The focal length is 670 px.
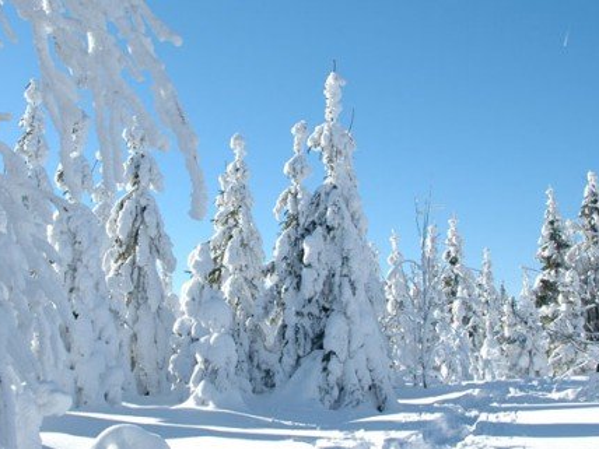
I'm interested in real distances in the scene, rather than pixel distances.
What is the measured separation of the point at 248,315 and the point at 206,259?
4064mm

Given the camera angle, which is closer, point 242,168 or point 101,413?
point 101,413

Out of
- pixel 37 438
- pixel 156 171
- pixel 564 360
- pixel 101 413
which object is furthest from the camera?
pixel 564 360

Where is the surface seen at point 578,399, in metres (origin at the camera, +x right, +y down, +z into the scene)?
(6.76, 4.26, 16.85)

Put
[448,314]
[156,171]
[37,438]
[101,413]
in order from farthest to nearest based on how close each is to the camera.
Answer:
[448,314]
[156,171]
[101,413]
[37,438]

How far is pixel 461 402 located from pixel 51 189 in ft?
57.6

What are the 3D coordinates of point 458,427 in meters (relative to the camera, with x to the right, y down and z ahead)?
(2.84, 3.66, 12.33)

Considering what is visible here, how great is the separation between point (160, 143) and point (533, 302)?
127 ft

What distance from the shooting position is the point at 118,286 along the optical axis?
23254mm

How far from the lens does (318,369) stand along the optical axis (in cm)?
2008

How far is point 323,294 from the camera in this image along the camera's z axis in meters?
21.3

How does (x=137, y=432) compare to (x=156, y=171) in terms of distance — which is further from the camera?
(x=156, y=171)

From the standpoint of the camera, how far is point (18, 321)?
2.02 metres

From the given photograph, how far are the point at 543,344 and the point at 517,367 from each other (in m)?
2.06

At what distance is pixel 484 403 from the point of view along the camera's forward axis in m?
16.8

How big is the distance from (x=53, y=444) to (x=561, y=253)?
29.0 m

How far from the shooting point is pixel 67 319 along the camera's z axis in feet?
6.52

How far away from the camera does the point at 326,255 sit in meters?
21.0

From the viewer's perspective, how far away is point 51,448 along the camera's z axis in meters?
10.2

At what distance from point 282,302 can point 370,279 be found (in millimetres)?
3274

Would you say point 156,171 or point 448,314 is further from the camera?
point 448,314

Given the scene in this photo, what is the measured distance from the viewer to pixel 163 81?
1.91m

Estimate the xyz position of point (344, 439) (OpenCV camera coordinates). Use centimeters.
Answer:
(75, 362, 1135)
